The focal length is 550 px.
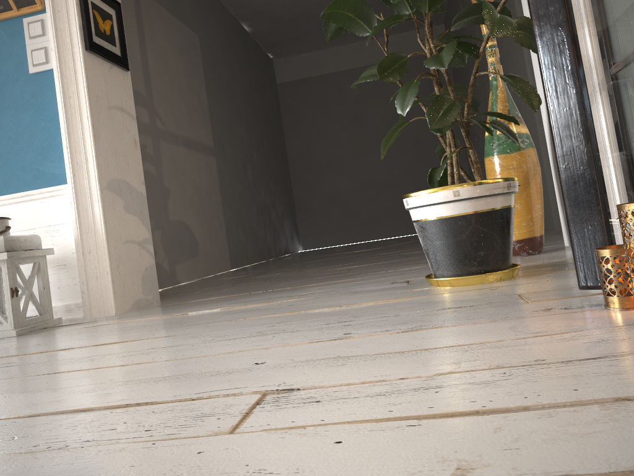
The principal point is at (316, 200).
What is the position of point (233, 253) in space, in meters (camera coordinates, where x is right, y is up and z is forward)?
(-0.81, -0.51, 5.28)

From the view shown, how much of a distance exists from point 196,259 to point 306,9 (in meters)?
3.84

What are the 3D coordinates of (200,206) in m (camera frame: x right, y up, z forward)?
(-0.99, -0.05, 4.67)

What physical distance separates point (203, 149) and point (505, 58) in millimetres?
2656

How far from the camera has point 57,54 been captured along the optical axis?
2.41 m

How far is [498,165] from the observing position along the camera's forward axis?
7.27ft

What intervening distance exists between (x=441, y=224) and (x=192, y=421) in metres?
1.07

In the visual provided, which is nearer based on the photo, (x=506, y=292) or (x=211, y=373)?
(x=211, y=373)

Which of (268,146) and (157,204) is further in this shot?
(268,146)

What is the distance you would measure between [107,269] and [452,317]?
5.61 ft

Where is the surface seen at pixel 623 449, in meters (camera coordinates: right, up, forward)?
(0.26, -0.21, 0.46)

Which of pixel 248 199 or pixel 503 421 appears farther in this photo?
pixel 248 199

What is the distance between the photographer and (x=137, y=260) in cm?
261

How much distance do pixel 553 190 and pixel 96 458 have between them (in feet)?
11.4

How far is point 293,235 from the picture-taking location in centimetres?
796

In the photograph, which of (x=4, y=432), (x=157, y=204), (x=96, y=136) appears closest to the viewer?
(x=4, y=432)

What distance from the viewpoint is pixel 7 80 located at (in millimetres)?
2513

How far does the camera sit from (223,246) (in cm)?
504

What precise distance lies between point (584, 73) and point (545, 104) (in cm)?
133

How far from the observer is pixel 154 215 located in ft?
12.5

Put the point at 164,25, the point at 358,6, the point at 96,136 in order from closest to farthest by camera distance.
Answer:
the point at 358,6 → the point at 96,136 → the point at 164,25

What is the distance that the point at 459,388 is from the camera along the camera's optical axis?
67 cm

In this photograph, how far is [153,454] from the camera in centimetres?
60
